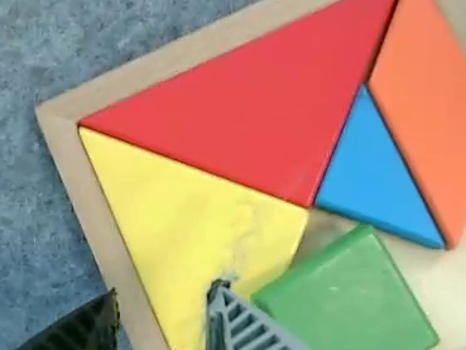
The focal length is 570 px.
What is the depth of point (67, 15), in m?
0.17
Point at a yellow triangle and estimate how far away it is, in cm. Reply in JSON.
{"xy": [196, 229], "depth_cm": 15.1}
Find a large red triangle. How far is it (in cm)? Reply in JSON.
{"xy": [253, 116], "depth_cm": 15.1}
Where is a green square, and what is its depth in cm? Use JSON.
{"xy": [345, 300], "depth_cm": 14.3}
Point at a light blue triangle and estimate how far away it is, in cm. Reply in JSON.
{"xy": [368, 185], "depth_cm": 14.5}
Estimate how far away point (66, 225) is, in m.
0.17
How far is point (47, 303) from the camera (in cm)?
16.5
